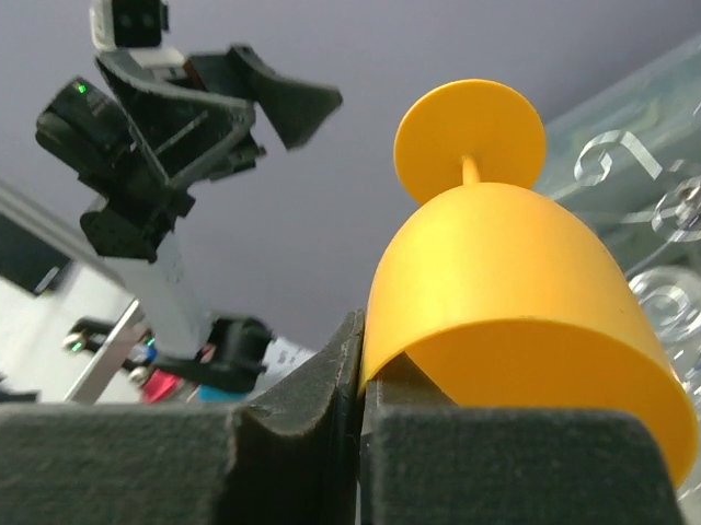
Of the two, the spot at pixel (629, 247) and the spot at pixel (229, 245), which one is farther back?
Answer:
The spot at pixel (229, 245).
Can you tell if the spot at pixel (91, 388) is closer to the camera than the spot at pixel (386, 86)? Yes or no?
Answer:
No.
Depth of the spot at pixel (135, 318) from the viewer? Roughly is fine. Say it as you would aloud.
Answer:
One thousand seventy-three millimetres.
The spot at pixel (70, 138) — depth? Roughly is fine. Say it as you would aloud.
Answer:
Three hundred ninety millimetres.
